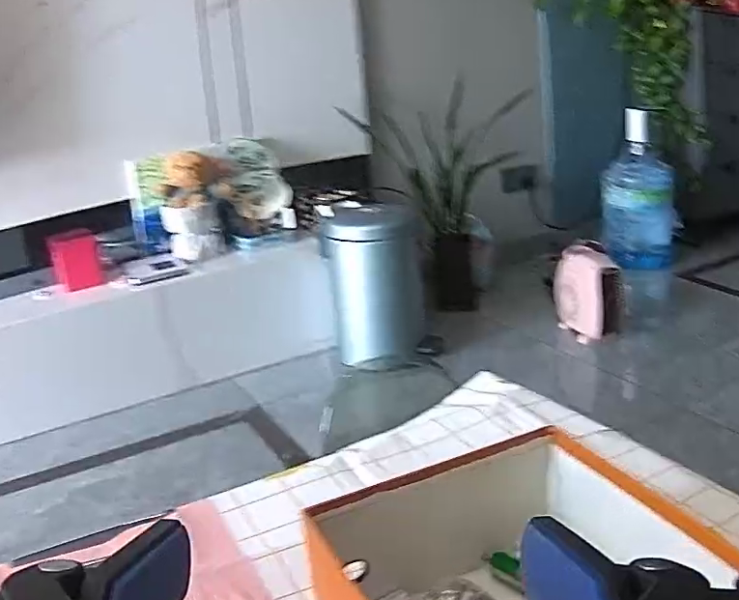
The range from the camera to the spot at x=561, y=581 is 0.11 meters.
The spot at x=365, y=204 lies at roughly 2.08 meters from the camera.
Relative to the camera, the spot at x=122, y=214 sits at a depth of 1.96 meters.
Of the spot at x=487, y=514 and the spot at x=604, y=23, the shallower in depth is the spot at x=487, y=514.
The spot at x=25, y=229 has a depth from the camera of 1.82 meters.
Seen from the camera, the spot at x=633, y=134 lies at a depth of 2.45 meters.
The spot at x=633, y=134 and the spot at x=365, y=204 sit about 1.09 meters from each other.
